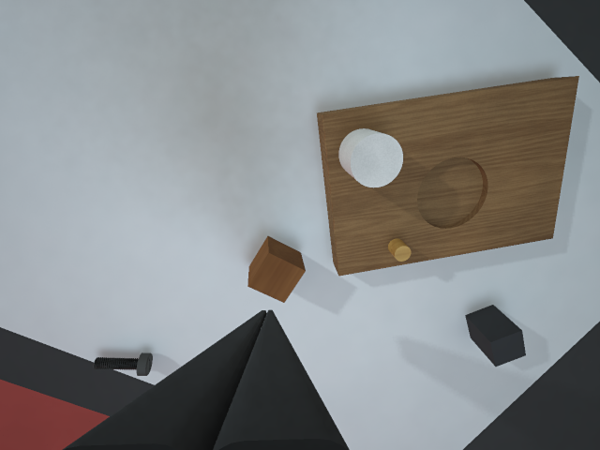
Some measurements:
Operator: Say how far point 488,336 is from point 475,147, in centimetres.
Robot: approx. 13.7cm
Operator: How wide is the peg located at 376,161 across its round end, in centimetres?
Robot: approx. 2.7cm
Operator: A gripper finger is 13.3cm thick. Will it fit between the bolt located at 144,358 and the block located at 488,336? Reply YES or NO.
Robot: YES
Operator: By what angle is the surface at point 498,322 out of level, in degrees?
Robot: approx. 90 deg
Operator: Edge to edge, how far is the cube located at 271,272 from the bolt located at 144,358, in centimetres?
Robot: approx. 9.7cm
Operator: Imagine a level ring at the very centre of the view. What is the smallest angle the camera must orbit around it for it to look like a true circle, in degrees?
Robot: approx. 22 deg
